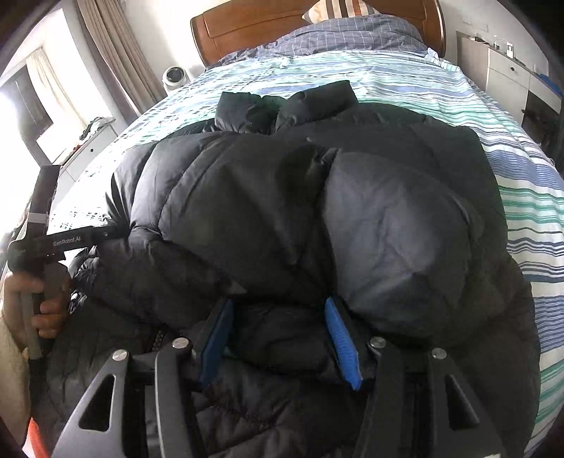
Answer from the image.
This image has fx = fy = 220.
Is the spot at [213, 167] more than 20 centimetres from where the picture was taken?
no
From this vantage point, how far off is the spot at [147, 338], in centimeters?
11.9 centimetres
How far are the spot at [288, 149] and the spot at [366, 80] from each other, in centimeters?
50.9 centimetres
